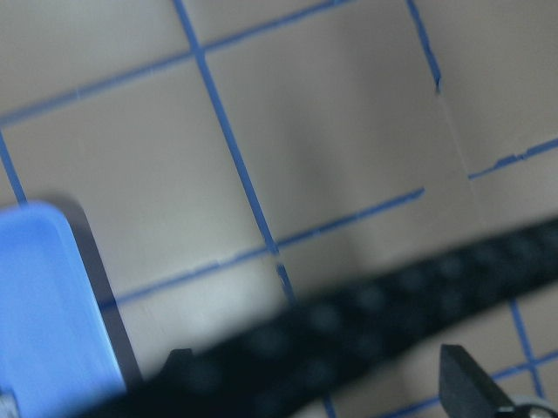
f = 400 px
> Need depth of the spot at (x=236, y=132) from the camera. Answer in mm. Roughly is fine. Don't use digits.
Four hundred fifty millimetres
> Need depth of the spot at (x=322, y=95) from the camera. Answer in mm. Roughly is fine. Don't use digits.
Four hundred fifty-two millimetres
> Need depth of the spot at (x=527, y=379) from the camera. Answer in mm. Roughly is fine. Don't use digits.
Four hundred seventy-five millimetres
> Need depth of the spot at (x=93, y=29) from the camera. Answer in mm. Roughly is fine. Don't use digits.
Four hundred forty millimetres
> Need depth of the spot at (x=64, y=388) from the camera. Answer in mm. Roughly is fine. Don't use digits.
Four hundred fifty-one millimetres
